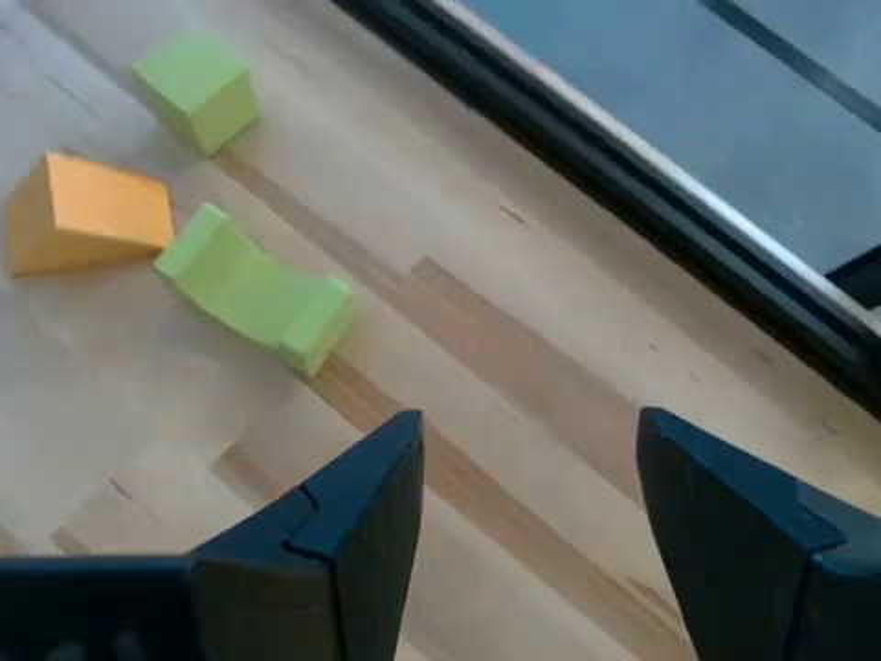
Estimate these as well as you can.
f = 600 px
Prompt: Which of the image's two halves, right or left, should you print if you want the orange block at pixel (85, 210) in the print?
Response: Left.

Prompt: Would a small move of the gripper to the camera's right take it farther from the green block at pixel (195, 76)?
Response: Yes.

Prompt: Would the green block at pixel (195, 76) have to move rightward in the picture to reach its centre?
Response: Yes.

